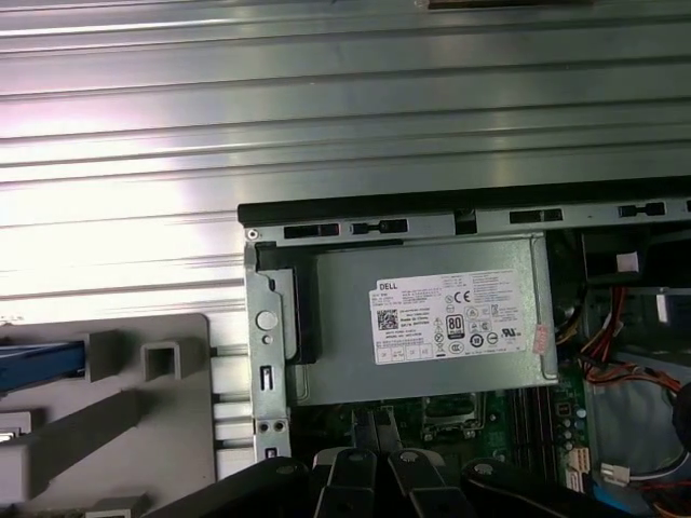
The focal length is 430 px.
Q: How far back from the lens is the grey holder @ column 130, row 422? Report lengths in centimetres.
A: 34.5 cm.
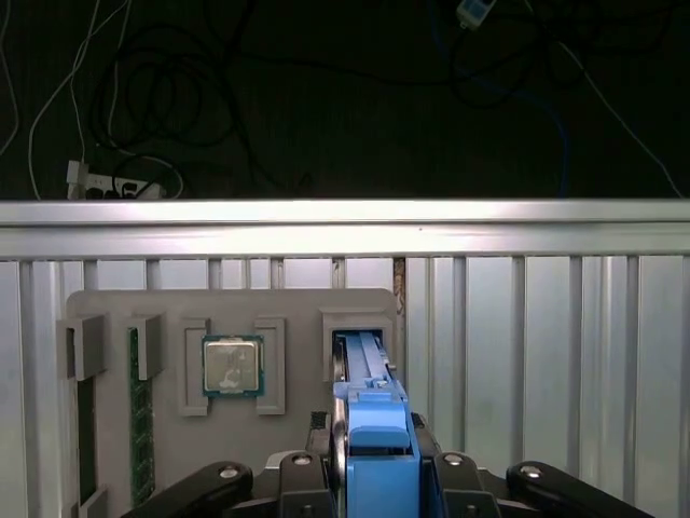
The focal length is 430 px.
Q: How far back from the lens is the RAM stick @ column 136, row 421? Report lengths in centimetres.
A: 24.4 cm.
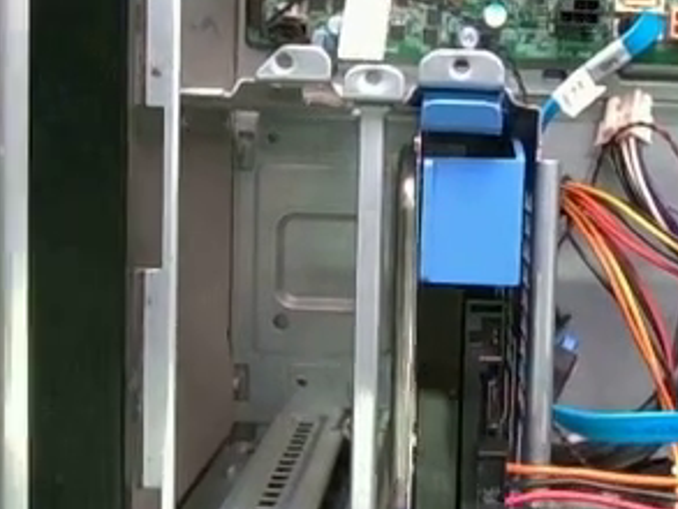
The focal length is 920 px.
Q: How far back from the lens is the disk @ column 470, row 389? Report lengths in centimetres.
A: 19.8 cm.
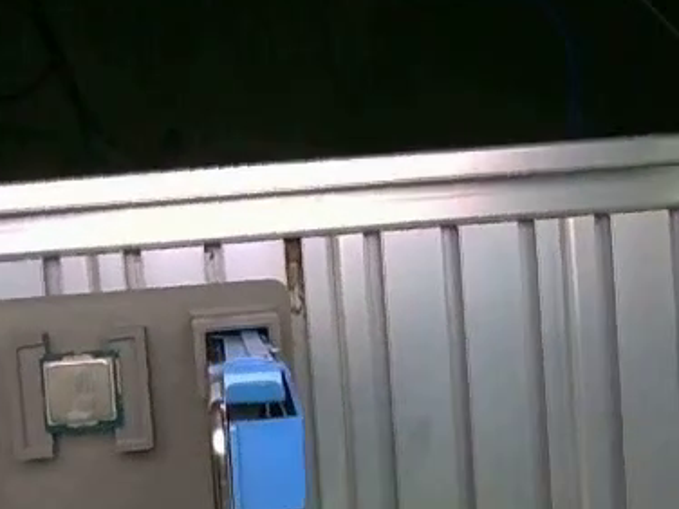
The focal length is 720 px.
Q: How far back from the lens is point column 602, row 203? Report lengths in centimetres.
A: 38.1 cm.
